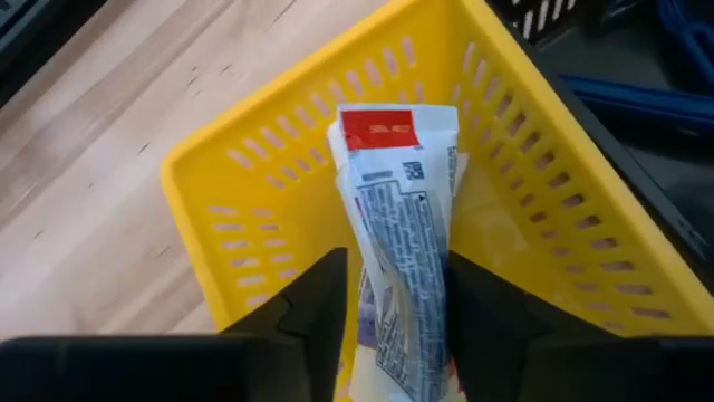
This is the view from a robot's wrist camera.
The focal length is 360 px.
Operator: What's the depth to the red label at x=379, y=128?
Robot: 8.8 cm, roughly.
Operator: Say the move that gets the fingers lined up with the red label at x=379, y=128.
Robot: Shift 0.5 cm left and 4.2 cm up.
